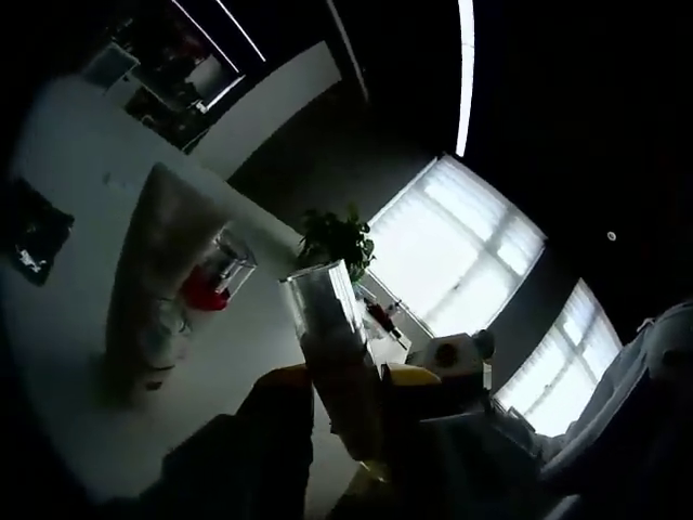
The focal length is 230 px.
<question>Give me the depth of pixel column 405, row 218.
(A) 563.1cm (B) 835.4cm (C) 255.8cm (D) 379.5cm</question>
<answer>C</answer>
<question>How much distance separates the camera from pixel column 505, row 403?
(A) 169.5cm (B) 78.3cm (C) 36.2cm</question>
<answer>A</answer>
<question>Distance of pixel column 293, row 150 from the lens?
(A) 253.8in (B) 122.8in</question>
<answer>B</answer>
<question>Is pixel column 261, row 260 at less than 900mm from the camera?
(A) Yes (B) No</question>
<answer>A</answer>
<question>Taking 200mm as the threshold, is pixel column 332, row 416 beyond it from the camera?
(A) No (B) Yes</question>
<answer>A</answer>
